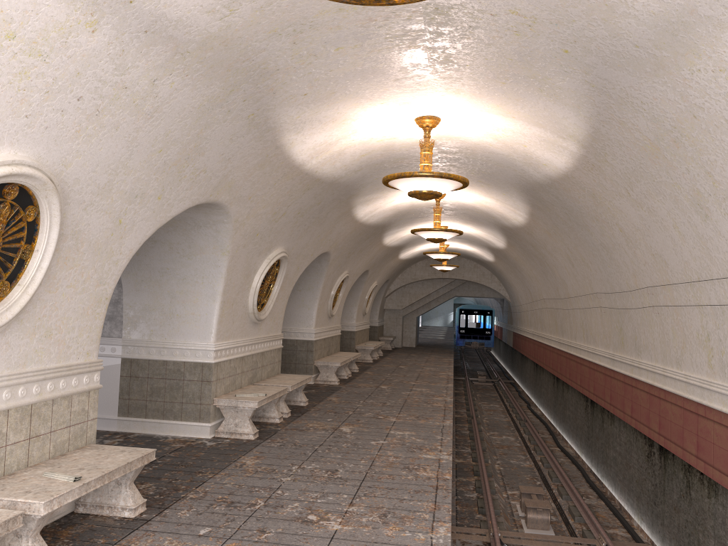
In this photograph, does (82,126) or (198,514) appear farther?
(198,514)

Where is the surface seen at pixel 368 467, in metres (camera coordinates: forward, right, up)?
(7.06, 0.05, -2.18)

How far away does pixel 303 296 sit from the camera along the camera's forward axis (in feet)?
46.6

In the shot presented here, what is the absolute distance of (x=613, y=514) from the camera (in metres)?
9.01

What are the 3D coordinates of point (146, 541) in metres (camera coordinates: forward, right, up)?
(4.66, -1.61, -1.98)

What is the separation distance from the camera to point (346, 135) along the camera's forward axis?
7.49 meters

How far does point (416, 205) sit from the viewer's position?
13.3m

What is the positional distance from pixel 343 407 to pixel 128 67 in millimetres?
7951

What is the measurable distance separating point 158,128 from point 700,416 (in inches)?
228

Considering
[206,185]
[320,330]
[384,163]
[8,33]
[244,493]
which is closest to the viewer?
[8,33]

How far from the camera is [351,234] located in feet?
43.5

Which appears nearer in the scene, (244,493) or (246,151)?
(244,493)

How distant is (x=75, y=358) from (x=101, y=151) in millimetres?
1787

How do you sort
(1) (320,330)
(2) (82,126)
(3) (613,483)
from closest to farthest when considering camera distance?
(2) (82,126) → (3) (613,483) → (1) (320,330)

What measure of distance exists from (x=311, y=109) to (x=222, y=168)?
1.07 meters

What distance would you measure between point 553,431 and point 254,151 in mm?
11435

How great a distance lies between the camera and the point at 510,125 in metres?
7.02

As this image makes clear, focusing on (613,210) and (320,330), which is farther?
(320,330)

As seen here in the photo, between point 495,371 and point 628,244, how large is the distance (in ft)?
66.3

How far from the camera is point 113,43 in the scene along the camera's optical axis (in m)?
3.86

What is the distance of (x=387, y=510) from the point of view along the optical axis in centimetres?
561

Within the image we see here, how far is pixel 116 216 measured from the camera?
5.24m

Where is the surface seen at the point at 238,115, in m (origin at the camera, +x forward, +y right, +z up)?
(5.65, -1.12, 1.41)
